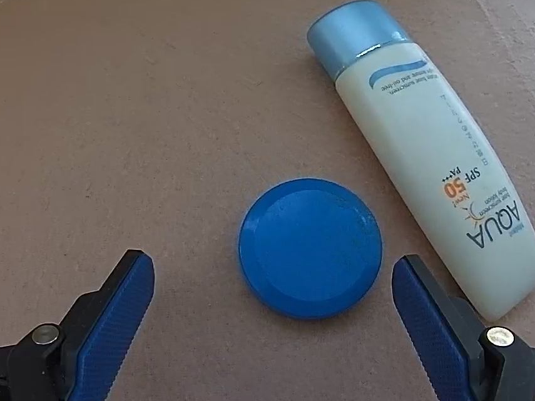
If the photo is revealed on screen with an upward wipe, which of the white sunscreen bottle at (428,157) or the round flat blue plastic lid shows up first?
the round flat blue plastic lid

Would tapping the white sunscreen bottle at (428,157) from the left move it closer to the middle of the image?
no

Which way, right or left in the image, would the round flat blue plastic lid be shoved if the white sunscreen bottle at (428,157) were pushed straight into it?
left

